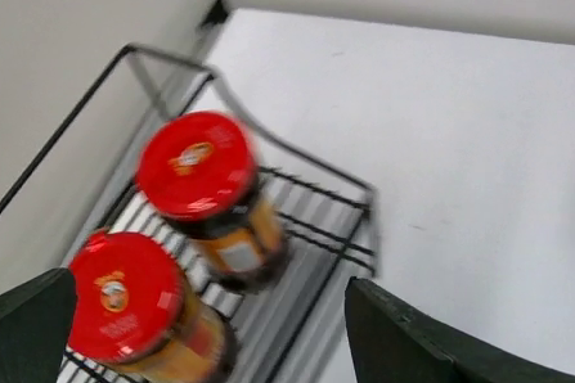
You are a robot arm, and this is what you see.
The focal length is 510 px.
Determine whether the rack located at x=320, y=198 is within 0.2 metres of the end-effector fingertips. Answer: no
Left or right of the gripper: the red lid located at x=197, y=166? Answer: left
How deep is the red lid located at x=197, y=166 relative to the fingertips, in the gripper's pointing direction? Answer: 0.113 metres
